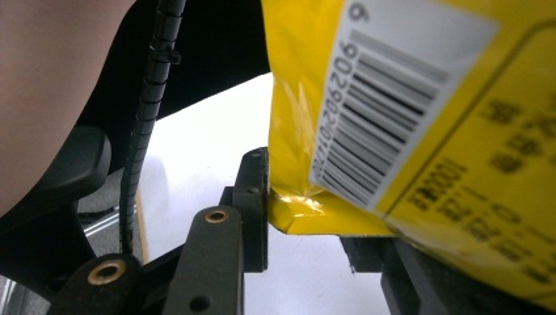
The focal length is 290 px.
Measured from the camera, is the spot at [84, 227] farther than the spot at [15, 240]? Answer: Yes.
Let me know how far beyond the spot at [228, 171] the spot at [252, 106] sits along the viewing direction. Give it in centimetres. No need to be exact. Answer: 6 centimetres.
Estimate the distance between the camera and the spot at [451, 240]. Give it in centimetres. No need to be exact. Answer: 6 centimetres.
